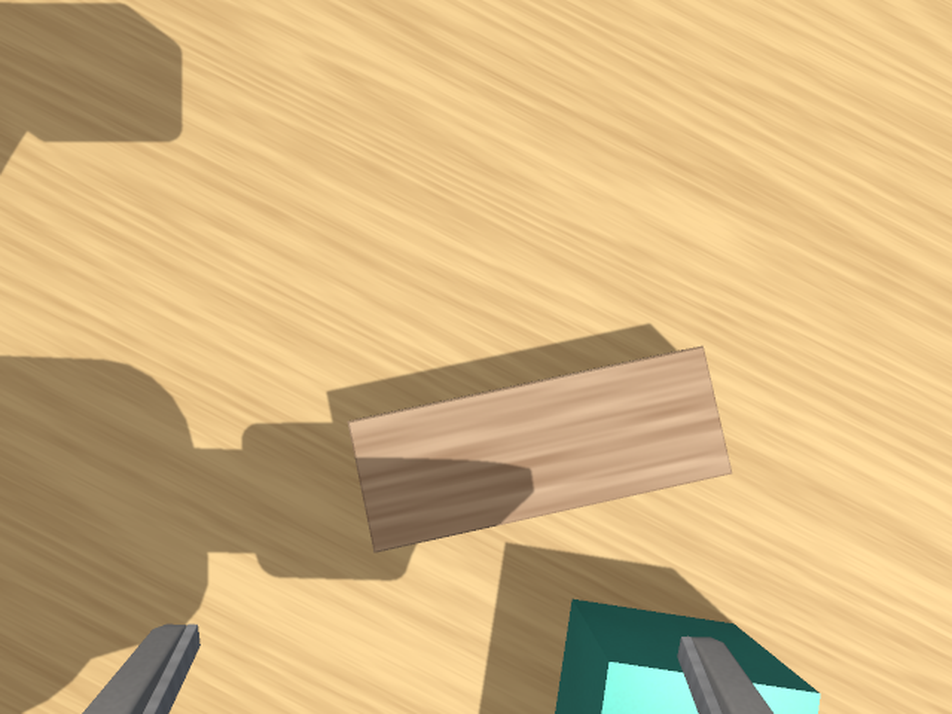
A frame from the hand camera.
### Is the block at (539,448) on the left or right of the gripper as seen in the photo?
right

### Align with the surface at (775,469): left or right?
right

### How far sideways, vertically and forward or back is the surface at (438,252) from the tool tip?
left: 0.003 m, up: 0.035 m, forward: 0.092 m

### hmm, the surface at (818,226)... left of my hand or right?
right

### Advance the TCP 0.02 m along its approach direction: would it remain short of the block at (539,448)? Return a boolean.
true

### What vertical jog, in the gripper's frame, puts the fingertips in line with the surface at (818,226)?
up: 0.040 m

